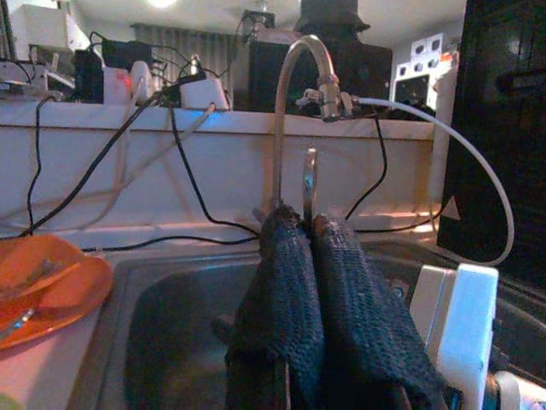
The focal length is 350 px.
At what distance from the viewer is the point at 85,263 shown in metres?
0.46

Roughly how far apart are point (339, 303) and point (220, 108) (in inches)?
20.67

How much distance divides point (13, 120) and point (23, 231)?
0.512ft

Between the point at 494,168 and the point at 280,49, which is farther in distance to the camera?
the point at 280,49

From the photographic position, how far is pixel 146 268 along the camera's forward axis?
503 mm

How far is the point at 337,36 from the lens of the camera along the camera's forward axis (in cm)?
73.0

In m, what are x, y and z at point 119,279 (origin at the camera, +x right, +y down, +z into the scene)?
(-0.214, 0.101, 0.465)

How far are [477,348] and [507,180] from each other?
1.668 ft

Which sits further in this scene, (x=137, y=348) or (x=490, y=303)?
(x=137, y=348)

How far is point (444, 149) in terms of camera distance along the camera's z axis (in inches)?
24.27

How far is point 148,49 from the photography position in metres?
0.56

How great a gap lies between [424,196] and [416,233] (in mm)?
100

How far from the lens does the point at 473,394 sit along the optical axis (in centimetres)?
9.7

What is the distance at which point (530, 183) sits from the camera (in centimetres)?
48.3

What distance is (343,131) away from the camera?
25.58 inches

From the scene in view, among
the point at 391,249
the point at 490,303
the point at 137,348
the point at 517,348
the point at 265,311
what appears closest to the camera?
the point at 265,311

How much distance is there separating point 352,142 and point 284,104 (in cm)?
18.1

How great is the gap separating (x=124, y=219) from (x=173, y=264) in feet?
0.41

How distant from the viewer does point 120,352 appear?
0.32 m

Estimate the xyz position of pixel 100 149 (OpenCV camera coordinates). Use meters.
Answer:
(-0.271, -0.086, 0.523)

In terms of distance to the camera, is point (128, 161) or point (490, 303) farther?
point (128, 161)

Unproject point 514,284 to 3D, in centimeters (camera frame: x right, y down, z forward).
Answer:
(34.1, 11.4, 49.1)

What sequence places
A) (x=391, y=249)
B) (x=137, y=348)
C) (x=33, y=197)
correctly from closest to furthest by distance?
(x=137, y=348) < (x=33, y=197) < (x=391, y=249)
